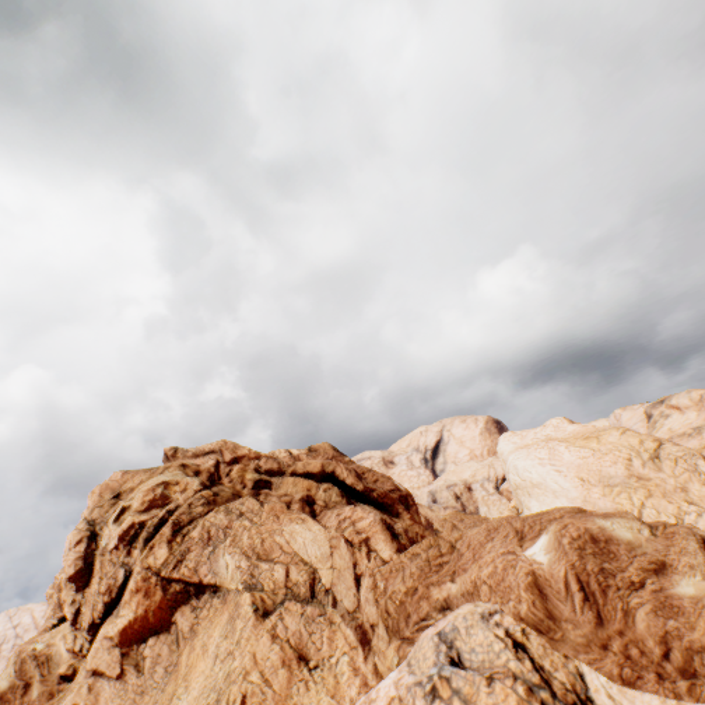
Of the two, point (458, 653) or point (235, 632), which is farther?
point (235, 632)

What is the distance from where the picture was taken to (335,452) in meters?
51.5

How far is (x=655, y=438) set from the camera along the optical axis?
33.5 metres

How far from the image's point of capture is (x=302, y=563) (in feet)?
98.7

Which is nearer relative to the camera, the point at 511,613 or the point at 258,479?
the point at 511,613

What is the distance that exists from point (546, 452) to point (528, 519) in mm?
10787

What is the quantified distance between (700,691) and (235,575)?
2415 cm

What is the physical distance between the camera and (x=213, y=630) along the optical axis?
1013 inches

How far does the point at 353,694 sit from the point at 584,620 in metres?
12.6

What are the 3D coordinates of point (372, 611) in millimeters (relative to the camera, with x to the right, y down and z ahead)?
(1250, 17365, 29195)

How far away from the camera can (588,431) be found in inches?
1466

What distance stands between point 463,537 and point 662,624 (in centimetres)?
1155

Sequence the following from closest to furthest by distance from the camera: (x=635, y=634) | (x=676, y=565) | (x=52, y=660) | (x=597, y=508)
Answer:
(x=635, y=634), (x=676, y=565), (x=597, y=508), (x=52, y=660)

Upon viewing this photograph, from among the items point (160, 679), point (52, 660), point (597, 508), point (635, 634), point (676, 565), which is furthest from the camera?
point (52, 660)

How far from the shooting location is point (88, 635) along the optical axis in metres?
27.6

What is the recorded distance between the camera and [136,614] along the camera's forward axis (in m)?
26.3

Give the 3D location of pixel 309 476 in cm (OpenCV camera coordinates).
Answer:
(-409, 1174, 4097)

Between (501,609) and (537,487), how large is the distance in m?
14.1

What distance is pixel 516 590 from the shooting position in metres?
23.0

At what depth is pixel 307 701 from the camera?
22979 millimetres

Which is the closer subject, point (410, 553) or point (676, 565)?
point (676, 565)

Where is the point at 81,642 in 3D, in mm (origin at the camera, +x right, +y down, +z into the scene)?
(-18327, 19759, 28457)

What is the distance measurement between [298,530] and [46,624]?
29619 millimetres
